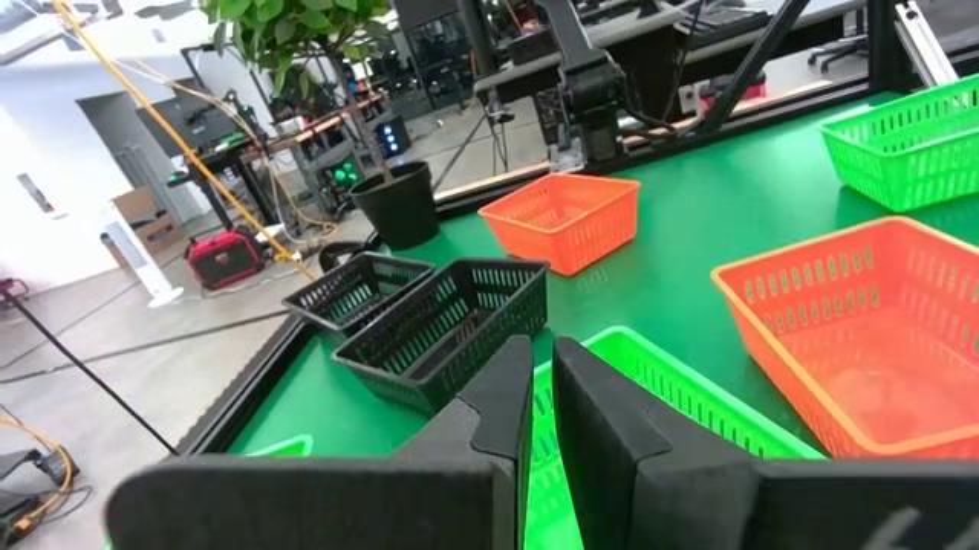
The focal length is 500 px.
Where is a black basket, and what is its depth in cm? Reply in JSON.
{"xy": [422, 349], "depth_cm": 45.2}
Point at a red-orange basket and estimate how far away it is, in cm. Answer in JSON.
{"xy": [854, 303], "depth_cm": 31.4}
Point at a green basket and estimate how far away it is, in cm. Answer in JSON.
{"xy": [923, 170], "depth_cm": 37.4}
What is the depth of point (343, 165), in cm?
496.3
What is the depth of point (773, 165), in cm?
56.5
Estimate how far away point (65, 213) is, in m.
4.79
